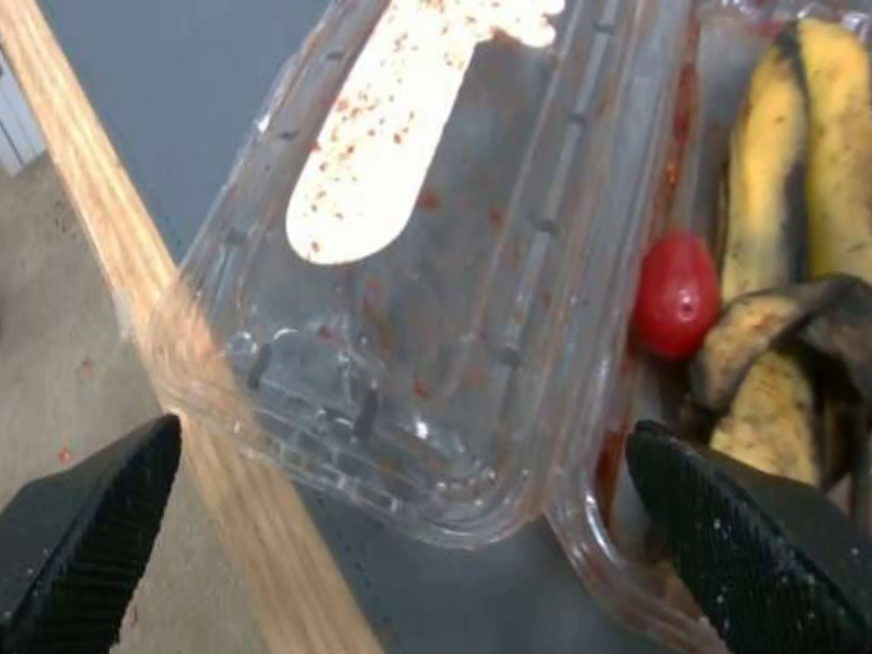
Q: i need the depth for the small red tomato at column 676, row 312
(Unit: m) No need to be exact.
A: ~0.14 m
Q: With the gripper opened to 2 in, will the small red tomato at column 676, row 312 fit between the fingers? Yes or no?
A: Yes
